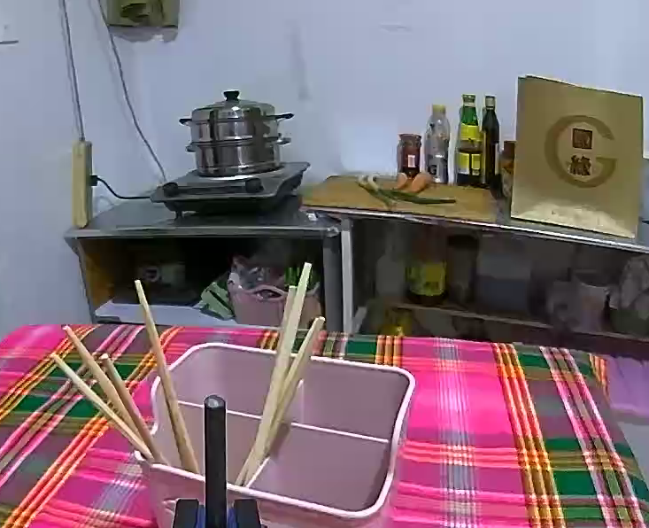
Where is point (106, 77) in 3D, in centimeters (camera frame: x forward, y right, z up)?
(148.5, -61.4, 58.7)

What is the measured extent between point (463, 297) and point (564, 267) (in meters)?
0.324

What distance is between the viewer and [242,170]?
1392 millimetres

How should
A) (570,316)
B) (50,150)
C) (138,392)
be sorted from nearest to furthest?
(138,392) → (50,150) → (570,316)

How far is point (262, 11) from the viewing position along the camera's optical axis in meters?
1.557

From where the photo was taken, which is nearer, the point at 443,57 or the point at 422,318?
the point at 443,57

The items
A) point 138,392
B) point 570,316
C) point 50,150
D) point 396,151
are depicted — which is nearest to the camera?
point 138,392

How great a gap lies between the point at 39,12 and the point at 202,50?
55.1 cm

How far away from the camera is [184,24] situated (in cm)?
161.4

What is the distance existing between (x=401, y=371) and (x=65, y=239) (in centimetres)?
128.1

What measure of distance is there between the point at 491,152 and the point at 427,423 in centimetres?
115.9

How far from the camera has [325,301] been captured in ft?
4.332

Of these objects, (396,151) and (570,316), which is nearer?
(570,316)

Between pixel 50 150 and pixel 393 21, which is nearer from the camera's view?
pixel 50 150

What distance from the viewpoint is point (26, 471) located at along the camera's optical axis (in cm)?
41.5

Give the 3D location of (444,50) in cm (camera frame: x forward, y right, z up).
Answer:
(147.9, 36.7, 62.4)

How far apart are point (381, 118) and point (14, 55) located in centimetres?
101.7

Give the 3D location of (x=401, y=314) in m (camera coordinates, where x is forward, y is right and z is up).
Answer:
(1.637, 0.233, -0.144)

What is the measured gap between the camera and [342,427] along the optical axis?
33.5 cm

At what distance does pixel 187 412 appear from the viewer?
1.046 feet

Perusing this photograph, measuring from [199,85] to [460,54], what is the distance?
2.662ft

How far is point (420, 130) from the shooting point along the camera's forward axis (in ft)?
5.144

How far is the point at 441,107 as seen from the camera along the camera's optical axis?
1.512 meters
